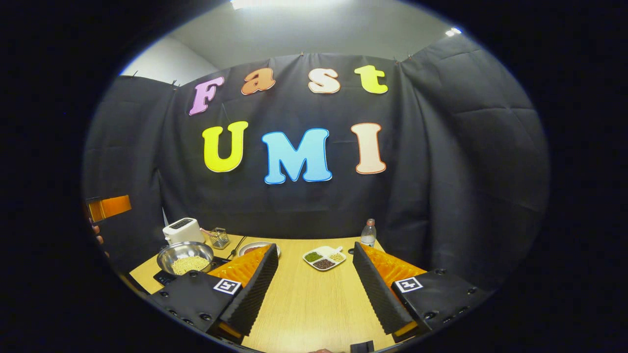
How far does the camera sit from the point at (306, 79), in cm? 75.7 cm
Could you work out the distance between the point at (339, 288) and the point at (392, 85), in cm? 123.4 cm
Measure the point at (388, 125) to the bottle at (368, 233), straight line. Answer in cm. 66.6 cm
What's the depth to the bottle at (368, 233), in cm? 55.1 cm
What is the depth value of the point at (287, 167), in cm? 80.7 cm
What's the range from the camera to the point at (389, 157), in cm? 79.8 cm
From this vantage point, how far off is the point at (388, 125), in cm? 78.1 cm
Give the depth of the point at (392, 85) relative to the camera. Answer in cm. 74.9 cm
